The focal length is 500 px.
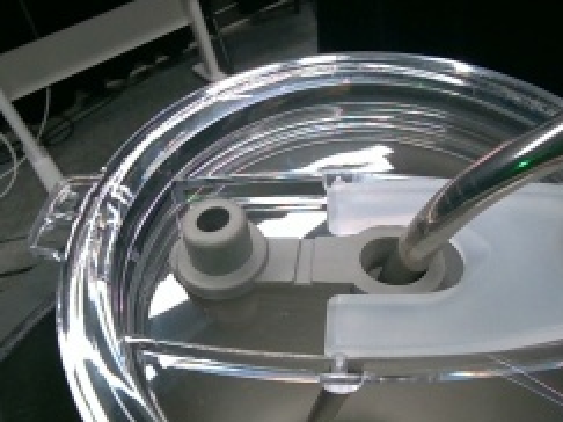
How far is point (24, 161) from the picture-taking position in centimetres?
196.1

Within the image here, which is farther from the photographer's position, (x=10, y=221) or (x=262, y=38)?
(x=262, y=38)

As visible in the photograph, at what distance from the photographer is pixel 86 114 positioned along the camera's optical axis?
2.178 meters

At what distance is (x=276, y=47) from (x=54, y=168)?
1066 millimetres

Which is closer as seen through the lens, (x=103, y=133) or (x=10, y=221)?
(x=10, y=221)

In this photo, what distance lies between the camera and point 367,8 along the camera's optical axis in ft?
4.787

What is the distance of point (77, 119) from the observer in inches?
84.96

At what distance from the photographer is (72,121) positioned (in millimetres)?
2153

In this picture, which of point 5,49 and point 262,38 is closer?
point 5,49

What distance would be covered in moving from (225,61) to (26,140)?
85.8cm

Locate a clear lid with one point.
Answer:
(378, 302)

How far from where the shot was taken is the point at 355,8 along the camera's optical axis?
148.3 centimetres

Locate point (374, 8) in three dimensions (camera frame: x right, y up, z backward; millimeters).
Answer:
(268, 580, -1446)

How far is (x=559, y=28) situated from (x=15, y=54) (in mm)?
1667

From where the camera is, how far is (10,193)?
183.5cm

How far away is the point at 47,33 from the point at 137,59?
1.632ft

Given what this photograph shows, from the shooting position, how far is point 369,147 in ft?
0.393

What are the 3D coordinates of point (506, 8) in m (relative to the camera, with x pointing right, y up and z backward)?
(0.464, 0.418, -1.014)
